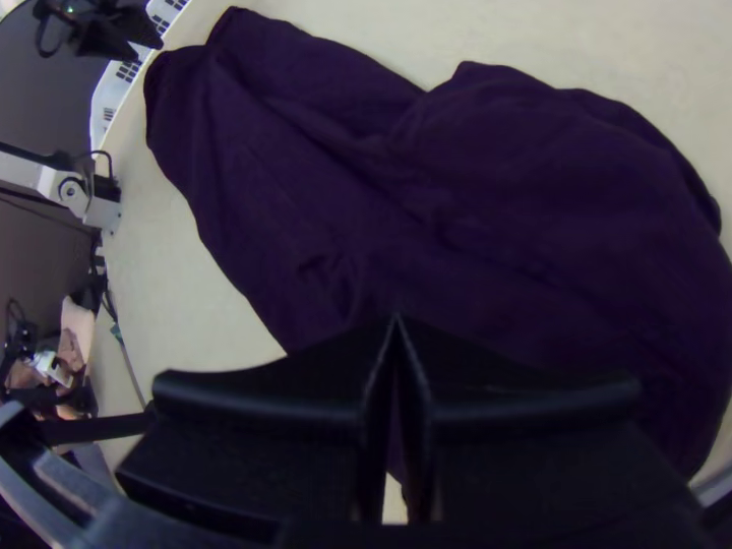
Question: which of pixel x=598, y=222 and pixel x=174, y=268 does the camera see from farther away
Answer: Pixel x=174, y=268.

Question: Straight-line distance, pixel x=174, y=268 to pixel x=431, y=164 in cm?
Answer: 31.1cm.

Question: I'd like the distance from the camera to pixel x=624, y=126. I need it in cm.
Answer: 13.2cm.

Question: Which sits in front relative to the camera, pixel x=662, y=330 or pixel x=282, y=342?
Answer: Pixel x=662, y=330.

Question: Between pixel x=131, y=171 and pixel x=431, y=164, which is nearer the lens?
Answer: Pixel x=431, y=164.

